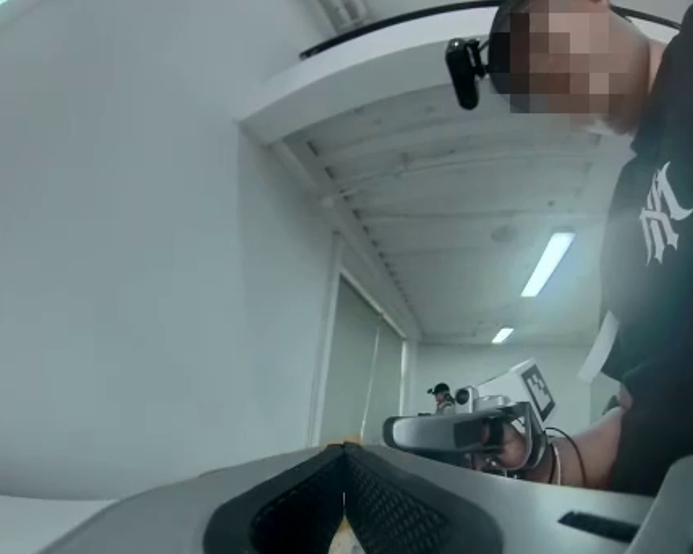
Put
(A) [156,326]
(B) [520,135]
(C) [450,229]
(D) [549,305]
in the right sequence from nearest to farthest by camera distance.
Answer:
(A) [156,326], (B) [520,135], (C) [450,229], (D) [549,305]

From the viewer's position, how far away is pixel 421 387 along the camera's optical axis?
17.311 feet

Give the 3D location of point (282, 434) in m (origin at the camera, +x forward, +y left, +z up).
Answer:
(1.251, 0.386, -0.949)

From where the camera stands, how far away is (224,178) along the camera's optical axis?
3.658ft

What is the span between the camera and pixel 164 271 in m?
0.796

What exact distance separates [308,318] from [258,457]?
0.958m

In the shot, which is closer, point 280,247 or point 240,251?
point 240,251

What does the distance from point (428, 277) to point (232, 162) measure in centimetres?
271.6

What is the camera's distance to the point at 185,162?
91.6 cm

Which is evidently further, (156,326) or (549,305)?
(549,305)

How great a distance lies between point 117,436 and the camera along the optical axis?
498 millimetres

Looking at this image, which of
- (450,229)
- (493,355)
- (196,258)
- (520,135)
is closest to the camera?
(196,258)

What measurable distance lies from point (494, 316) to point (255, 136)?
4438 millimetres

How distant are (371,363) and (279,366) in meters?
2.327

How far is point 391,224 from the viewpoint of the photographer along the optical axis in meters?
2.385

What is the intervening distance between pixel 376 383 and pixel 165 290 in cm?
337.8

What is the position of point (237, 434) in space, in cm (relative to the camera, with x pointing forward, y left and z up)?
(95.5, 53.0, -75.1)

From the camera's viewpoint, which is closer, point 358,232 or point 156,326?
point 156,326

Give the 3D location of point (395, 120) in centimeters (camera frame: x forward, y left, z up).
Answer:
(144.8, -31.1, 98.6)

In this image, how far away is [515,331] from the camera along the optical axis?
458.4 cm

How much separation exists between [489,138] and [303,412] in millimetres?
2209

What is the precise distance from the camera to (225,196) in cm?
112.0

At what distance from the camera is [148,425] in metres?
0.608
